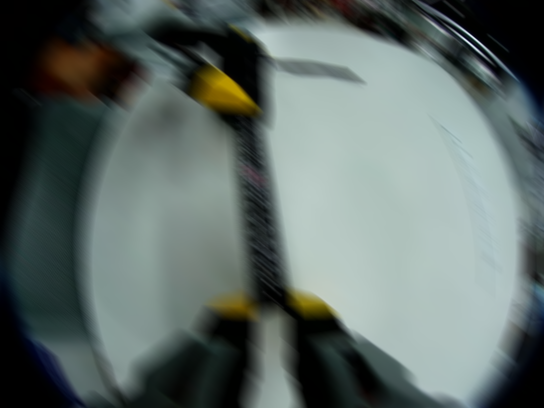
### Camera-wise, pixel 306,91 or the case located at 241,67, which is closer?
case located at 241,67

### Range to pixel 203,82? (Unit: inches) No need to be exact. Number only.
4

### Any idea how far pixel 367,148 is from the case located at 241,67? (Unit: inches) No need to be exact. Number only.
6

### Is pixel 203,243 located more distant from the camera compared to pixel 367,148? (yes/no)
No

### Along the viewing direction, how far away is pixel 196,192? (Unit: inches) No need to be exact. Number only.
6

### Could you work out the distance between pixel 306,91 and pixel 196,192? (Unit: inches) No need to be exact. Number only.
7

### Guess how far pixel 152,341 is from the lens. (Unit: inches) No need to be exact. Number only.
4

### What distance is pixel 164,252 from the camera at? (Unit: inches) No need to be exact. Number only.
5

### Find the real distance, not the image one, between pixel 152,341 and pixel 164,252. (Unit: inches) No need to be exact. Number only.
4

